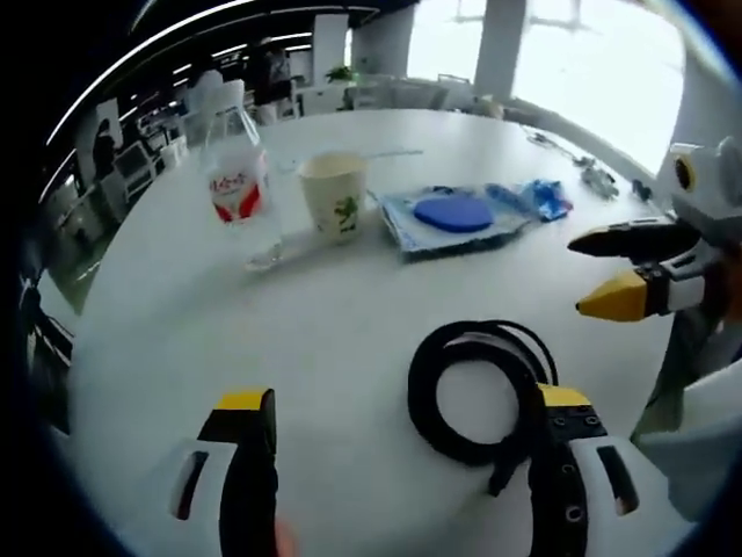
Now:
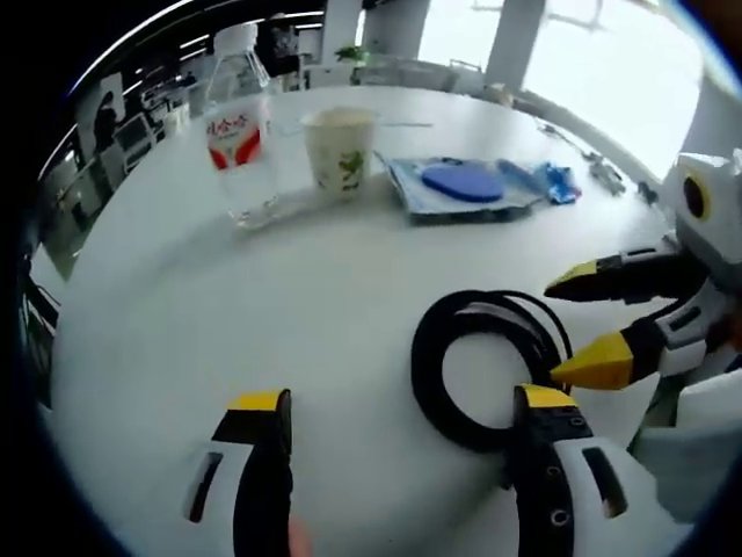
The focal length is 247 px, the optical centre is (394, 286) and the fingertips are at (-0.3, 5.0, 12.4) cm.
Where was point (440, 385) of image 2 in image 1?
[435, 410]
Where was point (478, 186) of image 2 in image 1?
[468, 215]
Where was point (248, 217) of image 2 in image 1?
[254, 260]
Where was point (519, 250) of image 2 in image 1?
[510, 275]
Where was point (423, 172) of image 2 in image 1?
[415, 206]
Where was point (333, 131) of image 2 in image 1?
[326, 181]
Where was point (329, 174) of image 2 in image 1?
[327, 220]
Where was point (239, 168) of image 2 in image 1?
[243, 221]
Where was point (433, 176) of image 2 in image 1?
[424, 210]
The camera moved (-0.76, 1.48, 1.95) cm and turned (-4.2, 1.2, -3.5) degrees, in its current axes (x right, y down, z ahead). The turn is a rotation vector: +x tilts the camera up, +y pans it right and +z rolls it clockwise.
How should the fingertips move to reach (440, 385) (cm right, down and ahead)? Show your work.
Same point in image 1: (435, 410)
Lens distortion: small
Corrected for the turn = (435, 410) rotated by (4.2, -1.2, 3.5) degrees = (422, 390)
Parallax in x = 422 − 440 = -18 px
Pixels from centre = 422 − 394 = 28 px
Depth = (focal length × move right − pixels from centre × move ahead) ÷ parallax = (247 × (-0.76) − 28 × 1.95) ÷ (-18) = (-187.72 − 54.6) ÷ (-18) = -242.32 ÷ (-18) = 13.5 cm
Right of the camera ≈ 2.7 cm
Down from the camera ≈ 5.8 cm
From the fingertips = (right, down, depth) − fingertips = (2.7, 5.8, 13.5) − (-0.3, 5.0, 12.4) = (3.0, 0.8, 1.1) cm
Between the fingers? maybe
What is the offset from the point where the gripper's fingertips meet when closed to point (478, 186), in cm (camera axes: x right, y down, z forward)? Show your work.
Same point in image 1: (468, 215)
Lens distortion: too large to triangulate
Estimated depth ≈ 25.5 cm
Right of the camera ≈ 9.6 cm
Down from the camera ≈ -11.5 cm
From the fingertips = (right, down, depth) − fingertips = (9.6, -11.5, 25.5) − (-0.3, 5.0, 12.4) = (9.9, -16.5, 13.1) cm
Between the fingers? no
